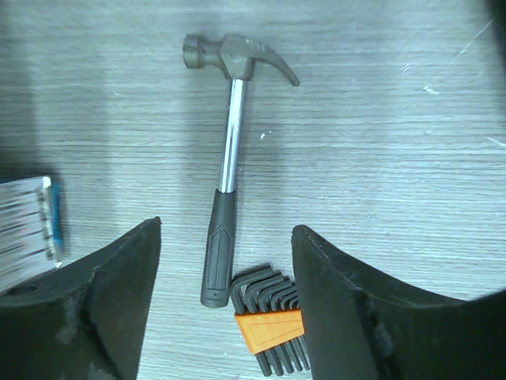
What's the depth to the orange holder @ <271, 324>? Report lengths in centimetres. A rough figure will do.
23
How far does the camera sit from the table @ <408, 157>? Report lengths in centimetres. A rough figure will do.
20
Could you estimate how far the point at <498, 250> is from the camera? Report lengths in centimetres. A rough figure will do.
22
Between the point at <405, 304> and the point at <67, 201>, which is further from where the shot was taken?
point at <67, 201>
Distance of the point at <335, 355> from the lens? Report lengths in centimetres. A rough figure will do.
9
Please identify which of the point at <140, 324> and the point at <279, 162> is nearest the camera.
point at <140, 324>
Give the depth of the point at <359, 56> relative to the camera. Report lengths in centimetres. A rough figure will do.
19
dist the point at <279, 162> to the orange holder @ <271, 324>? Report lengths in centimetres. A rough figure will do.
11
